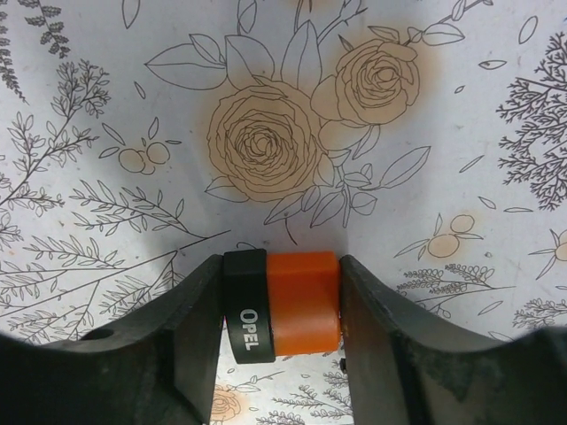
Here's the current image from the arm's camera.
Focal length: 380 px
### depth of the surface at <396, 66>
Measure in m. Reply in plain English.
The range from the camera to the surface at <396, 66> is 0.118 m.

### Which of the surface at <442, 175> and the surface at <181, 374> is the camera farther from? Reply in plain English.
In this photo, of the surface at <442, 175> and the surface at <181, 374>, the more distant one is the surface at <442, 175>.

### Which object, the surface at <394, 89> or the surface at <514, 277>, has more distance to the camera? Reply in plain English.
Between the surface at <394, 89> and the surface at <514, 277>, the one lying at greater depth is the surface at <514, 277>.

